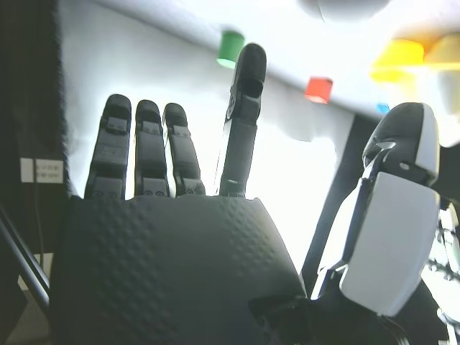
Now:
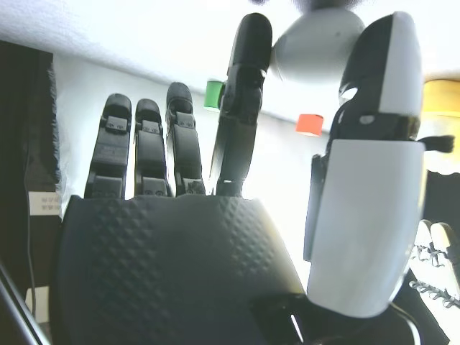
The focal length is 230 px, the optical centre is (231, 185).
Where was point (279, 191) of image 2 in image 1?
[282, 160]
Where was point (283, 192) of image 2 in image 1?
[286, 161]
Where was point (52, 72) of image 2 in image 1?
[59, 16]
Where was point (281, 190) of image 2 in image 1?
[284, 159]
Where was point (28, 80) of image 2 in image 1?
[33, 24]
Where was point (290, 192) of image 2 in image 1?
[292, 161]
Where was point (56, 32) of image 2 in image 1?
out of view
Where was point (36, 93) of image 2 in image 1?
[41, 39]
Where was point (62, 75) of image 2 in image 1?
[70, 20]
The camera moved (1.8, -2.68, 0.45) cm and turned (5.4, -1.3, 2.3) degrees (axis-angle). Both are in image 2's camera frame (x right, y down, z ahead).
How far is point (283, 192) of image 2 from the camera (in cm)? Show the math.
Same point in image 1: (286, 161)
Lens distortion: small
Corrected for the turn = (286, 161) rotated by (-5.4, 1.3, -2.3) degrees = (291, 180)
Disparity in y = 180 - 192 = -12 px
Pixels from centre = 180 - 185 = -5 px
Depth = (focal length * move down - pixels from centre * move ahead) / disparity = (230 * (-2.68) - (-5) * 0.45) / (-12) = (-616.4 - (-2.25)) / (-12) = -614.15 / (-12) = 51.2 cm
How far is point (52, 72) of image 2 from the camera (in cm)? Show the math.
Same point in image 1: (59, 16)
Lens distortion: too large to triangulate
Depth by eye ≈ 27.2 cm
